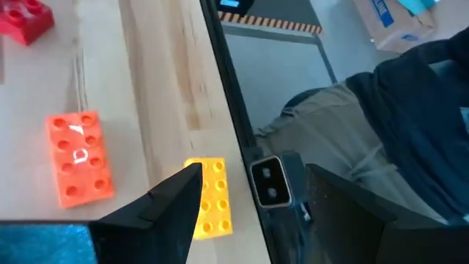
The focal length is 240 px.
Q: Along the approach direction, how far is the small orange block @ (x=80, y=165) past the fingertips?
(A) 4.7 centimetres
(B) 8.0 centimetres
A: A
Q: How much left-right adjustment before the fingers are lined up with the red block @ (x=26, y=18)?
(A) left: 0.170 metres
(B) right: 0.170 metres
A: A
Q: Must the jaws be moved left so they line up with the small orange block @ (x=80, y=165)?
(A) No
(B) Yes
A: B
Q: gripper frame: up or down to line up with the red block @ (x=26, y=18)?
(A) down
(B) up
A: B
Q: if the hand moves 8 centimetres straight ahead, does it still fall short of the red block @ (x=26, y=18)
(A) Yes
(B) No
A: A
